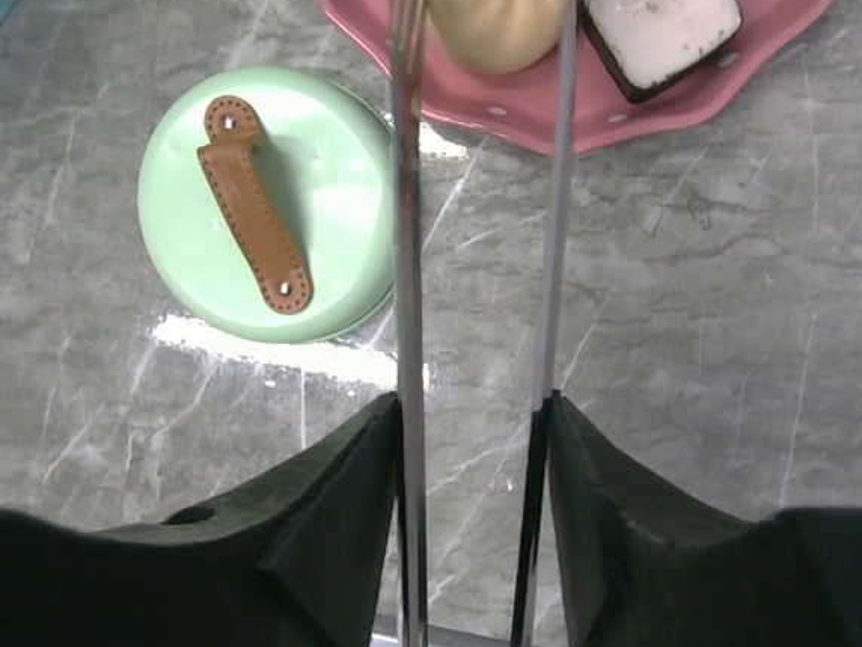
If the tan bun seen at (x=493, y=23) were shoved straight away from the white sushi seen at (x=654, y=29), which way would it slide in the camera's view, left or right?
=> Left.
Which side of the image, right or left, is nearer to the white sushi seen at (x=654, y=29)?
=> Right.
